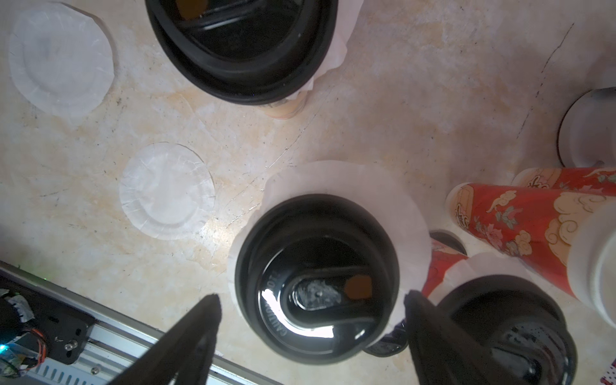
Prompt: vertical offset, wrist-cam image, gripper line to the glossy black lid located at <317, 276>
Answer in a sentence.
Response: In the gripper frame, the vertical correction needed to align with the glossy black lid located at <317, 276> is 6mm up.

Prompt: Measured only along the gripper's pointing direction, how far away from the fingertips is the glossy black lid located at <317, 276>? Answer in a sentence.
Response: The fingertips would draw level with the glossy black lid located at <317, 276> after a forward move of 13mm.

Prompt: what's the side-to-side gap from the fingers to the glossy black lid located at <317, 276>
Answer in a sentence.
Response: The horizontal offset in the image from the tool tip to the glossy black lid located at <317, 276> is 3mm right.

